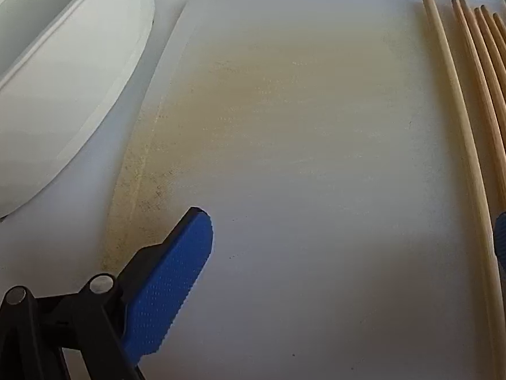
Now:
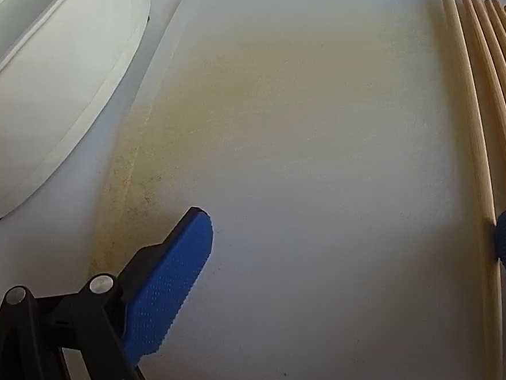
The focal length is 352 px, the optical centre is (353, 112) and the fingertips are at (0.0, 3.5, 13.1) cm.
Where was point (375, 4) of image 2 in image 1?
[374, 12]
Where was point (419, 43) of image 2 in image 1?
[412, 48]
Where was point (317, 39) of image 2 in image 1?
[318, 44]
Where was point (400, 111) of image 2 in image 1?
[395, 113]
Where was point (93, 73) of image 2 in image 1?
[103, 73]
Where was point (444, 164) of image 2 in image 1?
[437, 164]
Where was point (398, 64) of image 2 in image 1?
[393, 69]
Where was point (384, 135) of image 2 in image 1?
[381, 136]
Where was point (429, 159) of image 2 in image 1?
[424, 159]
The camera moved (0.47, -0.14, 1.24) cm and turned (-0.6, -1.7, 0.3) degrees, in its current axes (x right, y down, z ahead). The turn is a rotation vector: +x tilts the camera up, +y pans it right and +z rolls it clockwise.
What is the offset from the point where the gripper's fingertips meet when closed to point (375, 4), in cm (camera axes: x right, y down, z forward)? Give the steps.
Match in image 1: (374, 12)
Lens distortion: small
With the camera's turn undone = (374, 12) rotated by (0.6, 1.7, -0.3) degrees = (384, 8)
Disparity in x = 384 − 375 = 9 px, too small to triangulate
Depth ≈ 19.3 cm
Right of the camera ≈ 1.2 cm
Down from the camera ≈ -6.1 cm
Offset = (right, down, depth) − fingertips = (1.2, -6.1, 19.3) − (0.0, 3.5, 13.1) = (1.2, -9.6, 6.2) cm
Between the fingers? no
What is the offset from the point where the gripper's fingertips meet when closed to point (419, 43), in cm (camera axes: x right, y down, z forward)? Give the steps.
Match in image 1: (412, 48)
Lens distortion: small
With the camera's turn undone = (412, 48) rotated by (0.6, 1.7, -0.3) degrees = (423, 43)
Disparity in x = 423 − 419 = 4 px, too small to triangulate
Depth ≈ 17.5 cm
Right of the camera = (x − centre x) × depth ÷ focal length = (419 − 353) × 17.5 ÷ 352 = 3.3 cm
Down from the camera = (y − centre y) × depth ÷ focal length = (43 − 112) × 17.5 ÷ 352 = -3.4 cm
Offset = (right, down, depth) − fingertips = (3.3, -3.4, 17.5) − (0.0, 3.5, 13.1) = (3.3, -6.9, 4.4) cm
Between the fingers? no
